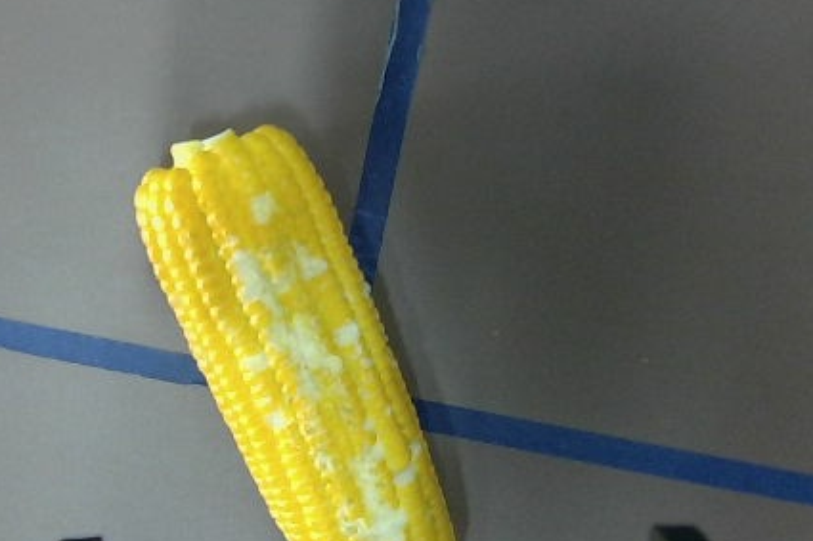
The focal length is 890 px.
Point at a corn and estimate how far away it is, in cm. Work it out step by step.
Pixel: (297, 423)
Opposite edges: (240, 448), (404, 384)
Apparent size = √((404 − 240)² + (448 − 384)²) = 176 px
True size ≈ 4.8 cm
Depth = focal length × true size / apparent size = 890 × 4.8 / 176 = 24.3 cm
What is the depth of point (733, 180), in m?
0.260
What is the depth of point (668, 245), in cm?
26.3
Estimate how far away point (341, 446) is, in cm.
22.9
